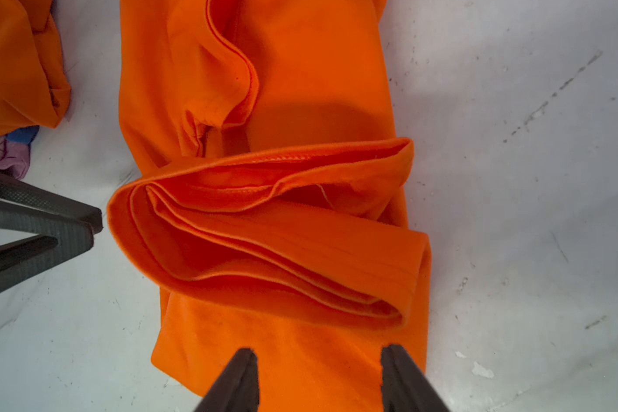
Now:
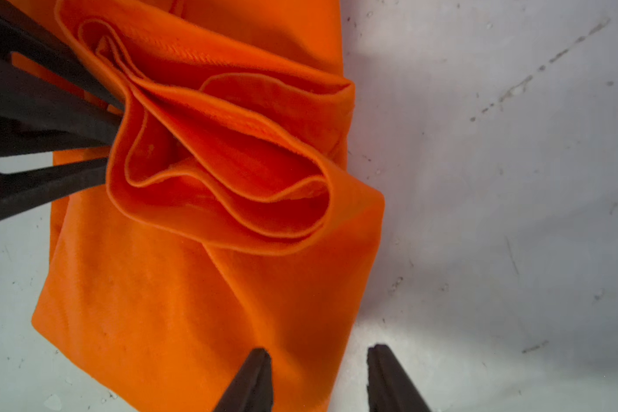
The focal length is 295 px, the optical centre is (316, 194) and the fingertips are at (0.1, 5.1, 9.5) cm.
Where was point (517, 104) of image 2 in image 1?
[539, 125]
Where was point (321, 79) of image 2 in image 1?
[383, 145]
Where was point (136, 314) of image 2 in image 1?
[249, 345]
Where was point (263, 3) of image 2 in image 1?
[324, 83]
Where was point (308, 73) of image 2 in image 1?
[371, 144]
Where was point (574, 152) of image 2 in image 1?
[595, 155]
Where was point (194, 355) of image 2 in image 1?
[308, 370]
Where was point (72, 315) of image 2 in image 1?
[190, 353]
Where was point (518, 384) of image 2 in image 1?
[588, 357]
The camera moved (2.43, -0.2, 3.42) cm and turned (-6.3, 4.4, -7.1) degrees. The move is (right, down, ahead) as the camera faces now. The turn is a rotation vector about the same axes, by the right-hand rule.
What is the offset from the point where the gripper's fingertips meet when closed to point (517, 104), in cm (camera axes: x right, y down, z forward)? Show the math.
Match in image 1: (539, 125)
Lens distortion: small
Without the rotation = (539, 125) rotated by (6.3, -4.4, 7.1) degrees = (519, 121)
Shift in y = 121 − 104 = 17 px
Pixels from centre = 121 − 194 = -73 px
Depth = (focal length × move down − pixels from centre × move ahead) ÷ shift = (295 × (-0.2) − (-73) × 3.42) ÷ 17 = (-59 − (-249.66)) ÷ 17 = 190.66 ÷ 17 = 11.2 cm
Right of the camera ≈ 7.6 cm
Down from the camera ≈ -3.2 cm
Offset = (right, down, depth) − fingertips = (7.6, -3.2, 11.2) − (0.1, 5.1, 9.5) = (7.5, -8.3, 1.7) cm
If I closed now, would that point be between the fingertips? no
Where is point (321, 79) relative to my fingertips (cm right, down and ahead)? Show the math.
Match in image 1: (383, 145)
Lens distortion: small
Without the rotation = (383, 145) rotated by (6.3, -4.4, 7.1) degrees = (368, 119)
Shift in x = 368 − 321 = 47 px
Pixels from centre = 368 − 316 = 52 px
Depth = (focal length × move right − pixels from centre × move ahead) ÷ shift = (295 × 2.43 − 52 × 3.42) ÷ 47 = (716.85 − 177.84) ÷ 47 = 539.01 ÷ 47 = 11.5 cm
Right of the camera ≈ 0.2 cm
Down from the camera ≈ -4.2 cm
Offset = (right, down, depth) − fingertips = (0.2, -4.2, 11.5) − (0.1, 5.1, 9.5) = (0.1, -9.3, 2.0) cm
If I closed now, would that point be between the fingertips? no
